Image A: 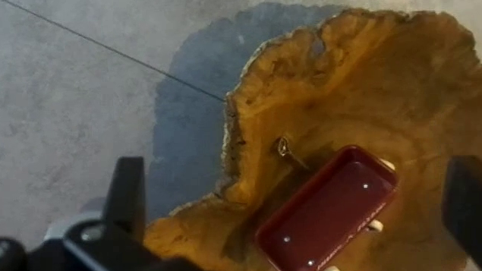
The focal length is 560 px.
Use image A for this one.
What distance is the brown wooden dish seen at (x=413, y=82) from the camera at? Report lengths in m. 0.397 m
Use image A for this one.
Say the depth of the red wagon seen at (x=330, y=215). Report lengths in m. 0.386 m
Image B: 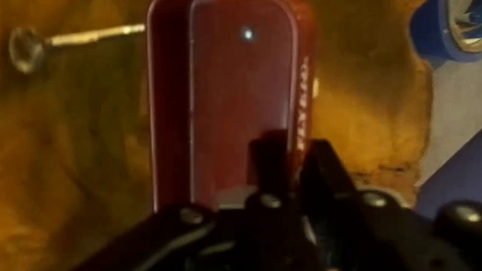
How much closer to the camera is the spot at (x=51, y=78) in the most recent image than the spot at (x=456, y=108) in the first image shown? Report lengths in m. 0.240 m
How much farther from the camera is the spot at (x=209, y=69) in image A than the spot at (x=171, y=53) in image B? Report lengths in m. 0.214 m
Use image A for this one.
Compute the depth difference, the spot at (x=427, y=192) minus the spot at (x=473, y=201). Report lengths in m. 0.286 m
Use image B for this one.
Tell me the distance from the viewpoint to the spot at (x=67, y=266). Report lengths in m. 0.171 m
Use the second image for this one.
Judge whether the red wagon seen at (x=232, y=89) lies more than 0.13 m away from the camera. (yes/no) yes
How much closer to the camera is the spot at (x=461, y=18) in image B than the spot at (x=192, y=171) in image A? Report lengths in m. 0.054 m
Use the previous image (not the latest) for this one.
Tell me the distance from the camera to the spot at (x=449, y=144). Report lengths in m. 0.427 m
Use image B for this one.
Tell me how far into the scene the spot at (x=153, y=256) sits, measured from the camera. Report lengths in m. 0.106 m
